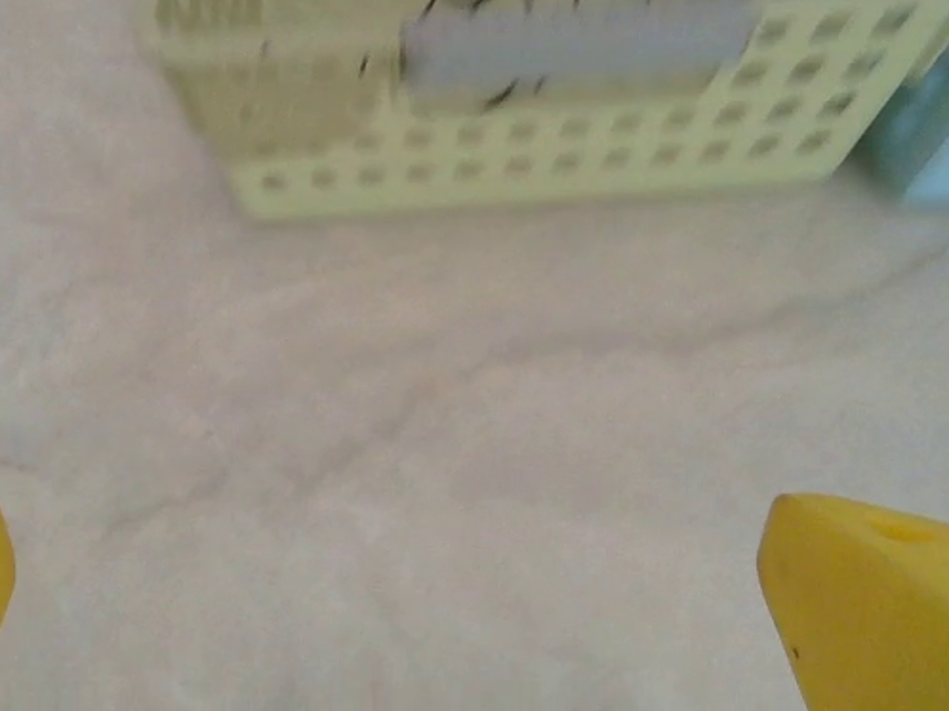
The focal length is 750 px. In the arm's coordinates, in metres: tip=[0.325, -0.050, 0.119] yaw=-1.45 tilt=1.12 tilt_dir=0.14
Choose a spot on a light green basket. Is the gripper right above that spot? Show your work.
Light green basket: at (540, 149)
Where the gripper would land: (401, 673)
Offset right in the picture ≈ 0.045 m
Offset up in the picture ≈ 0.127 m
Picture right, in the arm's axes = (cos(yaw), sin(yaw)) = (cos(-1.45), sin(-1.45)) = (0.121, -0.993)
Picture up, in the arm's axes = (-sin(yaw), cos(yaw)) = (0.993, 0.121)
Move = offset right × picture right + offset up × picture up = 0.045 × (0.121, -0.993) + 0.127 × (0.993, 0.121) = (0.132, -0.029) m
Target = tip + move = (0.325, -0.050) + (0.132, -0.029) = (0.457, -0.079) m
Length of the move = √(0.132² + (-0.029)²) = 0.135 m
Lined up (within 0.02 m)? 0.135 ≥ 0.02, so no
